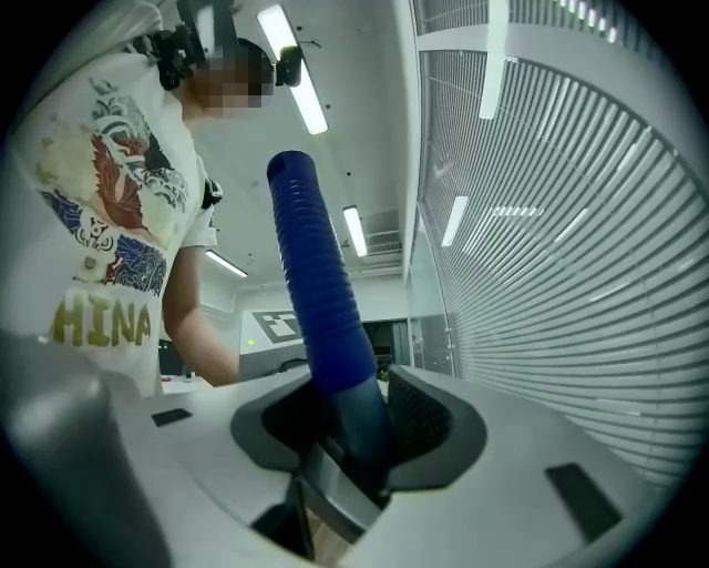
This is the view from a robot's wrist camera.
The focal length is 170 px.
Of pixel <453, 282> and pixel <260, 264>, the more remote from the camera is pixel <260, 264>.
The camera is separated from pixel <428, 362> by 1.89 metres.
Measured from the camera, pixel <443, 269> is 1.15 metres away.
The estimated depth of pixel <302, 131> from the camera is 1.85 metres.
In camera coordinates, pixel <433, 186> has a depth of 1.08 metres.
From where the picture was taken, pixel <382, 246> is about 3.97 metres away.
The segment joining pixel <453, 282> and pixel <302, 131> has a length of 2.71 metres.
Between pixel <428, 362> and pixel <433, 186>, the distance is 1.93 metres.
